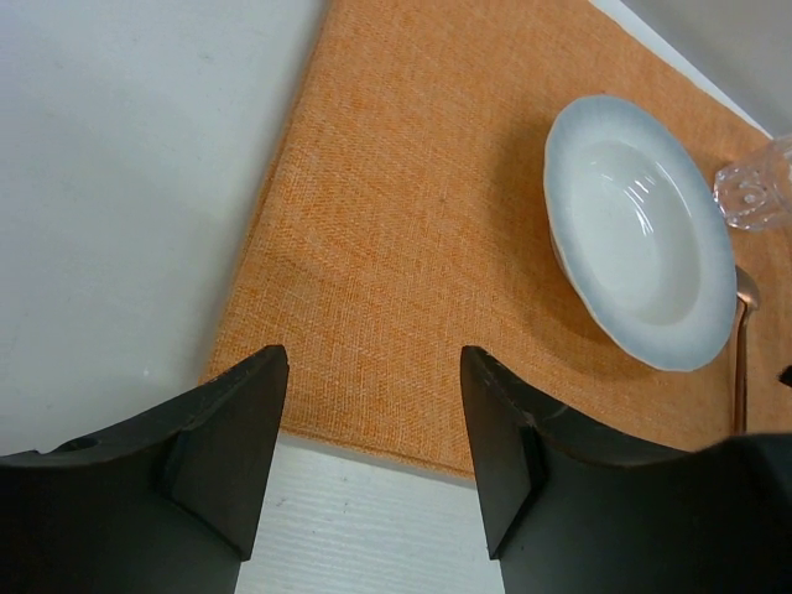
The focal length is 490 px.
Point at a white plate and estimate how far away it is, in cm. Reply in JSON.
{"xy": [636, 222], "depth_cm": 34.6}
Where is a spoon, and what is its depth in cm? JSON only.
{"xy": [746, 287], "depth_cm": 39.3}
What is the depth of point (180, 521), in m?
0.074
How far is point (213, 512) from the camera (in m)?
0.087
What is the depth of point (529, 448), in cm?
7.9
